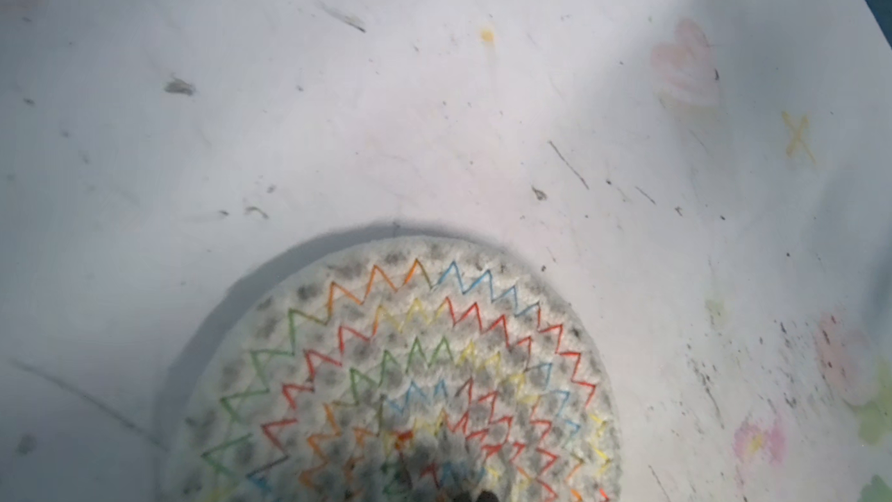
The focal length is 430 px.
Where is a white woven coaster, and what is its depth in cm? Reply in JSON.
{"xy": [406, 375], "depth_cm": 9.7}
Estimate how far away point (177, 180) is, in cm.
8.9
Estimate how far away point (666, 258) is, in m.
0.145
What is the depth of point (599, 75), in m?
0.145
